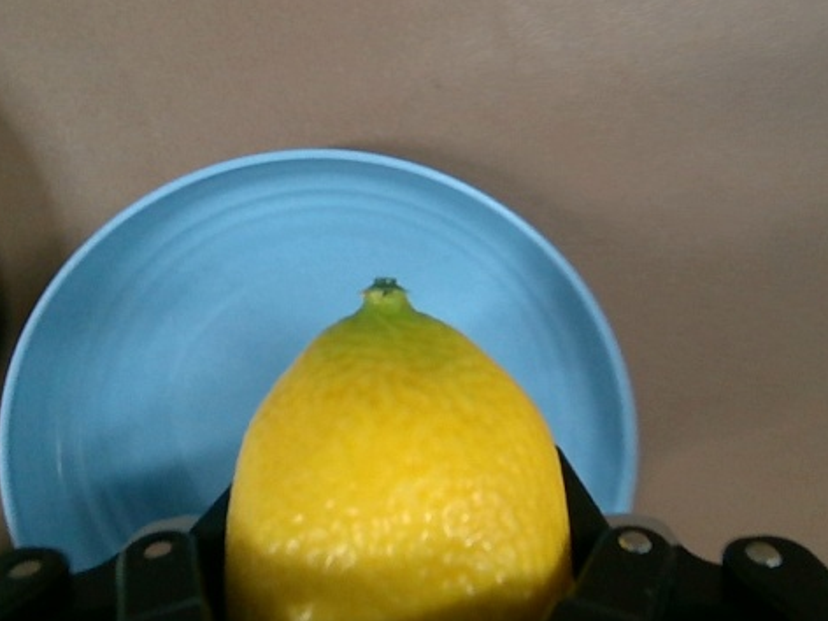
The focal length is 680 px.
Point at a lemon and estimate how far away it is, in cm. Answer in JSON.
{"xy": [400, 493], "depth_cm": 9.8}
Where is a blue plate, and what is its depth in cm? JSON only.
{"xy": [162, 332], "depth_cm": 21.7}
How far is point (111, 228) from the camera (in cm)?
19.6
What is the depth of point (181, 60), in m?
0.218
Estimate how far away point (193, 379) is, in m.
0.222
